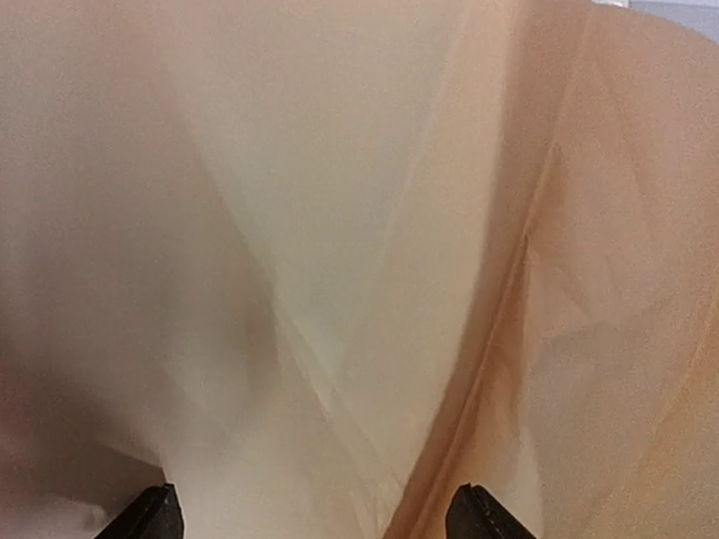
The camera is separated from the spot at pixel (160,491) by 3.2 in.
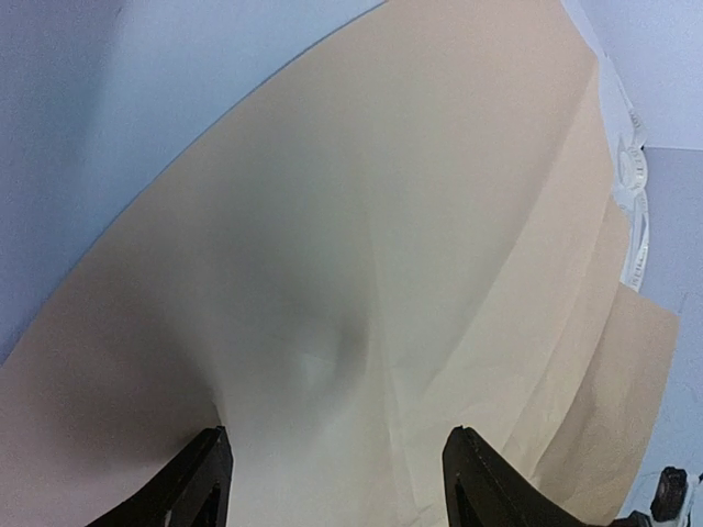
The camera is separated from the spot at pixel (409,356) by 5.6 in.
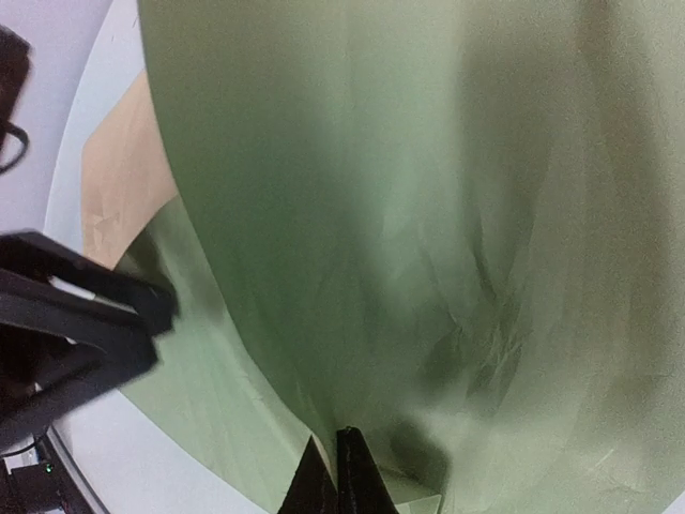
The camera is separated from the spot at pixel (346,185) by 5.8 in.
